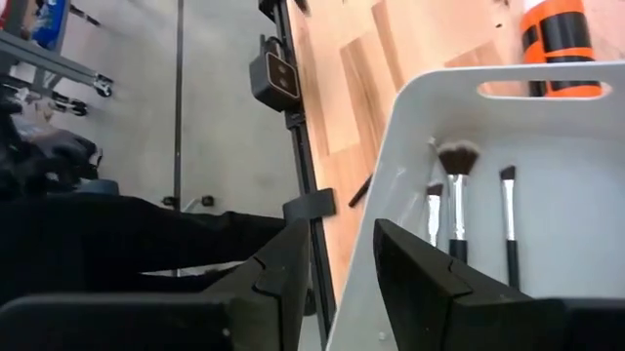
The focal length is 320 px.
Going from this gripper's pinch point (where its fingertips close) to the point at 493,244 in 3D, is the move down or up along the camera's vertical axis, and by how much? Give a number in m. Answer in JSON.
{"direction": "down", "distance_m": 0.026}

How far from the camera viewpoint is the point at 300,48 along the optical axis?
1.214ft

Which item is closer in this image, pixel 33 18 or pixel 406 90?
pixel 406 90

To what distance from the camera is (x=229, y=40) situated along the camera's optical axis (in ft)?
6.499

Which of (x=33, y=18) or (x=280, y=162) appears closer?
(x=280, y=162)

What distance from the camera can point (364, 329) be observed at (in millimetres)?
197

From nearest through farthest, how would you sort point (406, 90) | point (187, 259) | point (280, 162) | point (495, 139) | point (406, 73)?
point (406, 90), point (495, 139), point (406, 73), point (187, 259), point (280, 162)

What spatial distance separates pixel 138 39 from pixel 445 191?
131.82 inches

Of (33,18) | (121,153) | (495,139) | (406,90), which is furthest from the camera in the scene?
(33,18)

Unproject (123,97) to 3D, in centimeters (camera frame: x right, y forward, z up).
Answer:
(-164.0, 272.8, 69.3)

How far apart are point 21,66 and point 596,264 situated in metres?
3.900

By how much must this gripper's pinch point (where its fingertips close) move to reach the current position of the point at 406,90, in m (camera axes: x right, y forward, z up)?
(0.045, 0.079, 0.071)

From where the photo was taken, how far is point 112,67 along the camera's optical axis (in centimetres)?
303.6

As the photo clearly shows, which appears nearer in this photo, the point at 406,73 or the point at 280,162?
the point at 406,73

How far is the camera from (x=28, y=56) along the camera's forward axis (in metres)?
2.472

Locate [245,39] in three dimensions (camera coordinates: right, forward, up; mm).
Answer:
(-401, 1887, 827)

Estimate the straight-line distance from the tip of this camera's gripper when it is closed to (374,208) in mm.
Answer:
85

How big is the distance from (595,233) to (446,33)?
0.184 meters

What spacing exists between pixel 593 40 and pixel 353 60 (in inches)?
7.28

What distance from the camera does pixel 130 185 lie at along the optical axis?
7.545 ft

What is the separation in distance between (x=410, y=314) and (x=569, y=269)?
17.0 cm

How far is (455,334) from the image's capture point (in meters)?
0.057

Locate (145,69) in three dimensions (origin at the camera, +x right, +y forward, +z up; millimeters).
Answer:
(-1389, 2607, 896)

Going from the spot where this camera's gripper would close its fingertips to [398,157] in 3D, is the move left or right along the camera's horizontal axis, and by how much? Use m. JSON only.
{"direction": "right", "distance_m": 0.044}

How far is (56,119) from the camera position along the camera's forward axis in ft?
11.018

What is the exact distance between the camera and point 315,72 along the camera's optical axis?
347 millimetres

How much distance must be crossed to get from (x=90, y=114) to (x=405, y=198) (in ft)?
12.175
